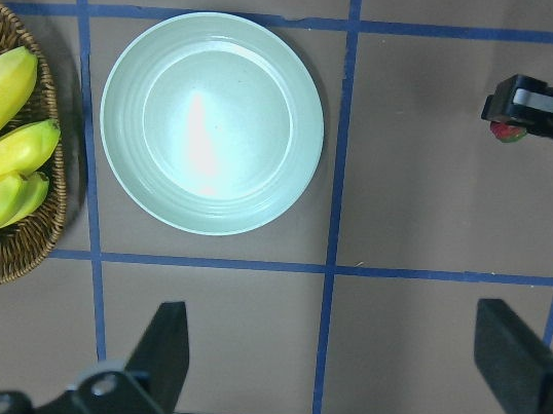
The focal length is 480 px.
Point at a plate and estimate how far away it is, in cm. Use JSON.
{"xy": [213, 127], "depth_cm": 44.4}
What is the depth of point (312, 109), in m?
0.428
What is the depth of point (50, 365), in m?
0.526
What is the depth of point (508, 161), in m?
0.458
